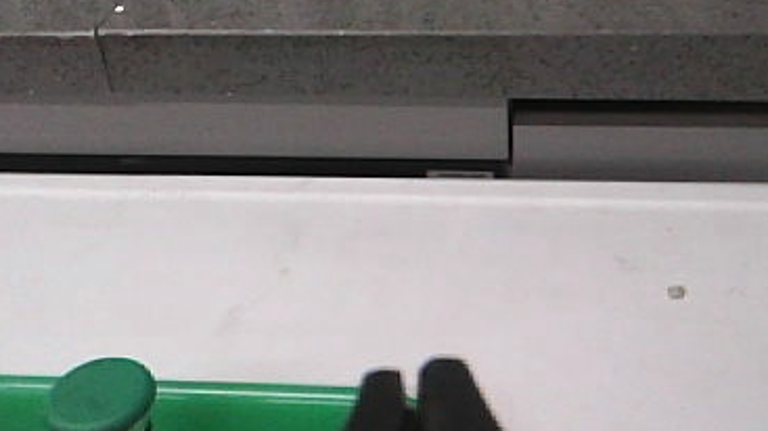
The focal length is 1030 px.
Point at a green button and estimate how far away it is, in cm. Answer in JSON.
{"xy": [103, 396], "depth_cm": 36.3}
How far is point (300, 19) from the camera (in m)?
0.561
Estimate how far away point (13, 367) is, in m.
0.492
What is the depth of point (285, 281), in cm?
52.9
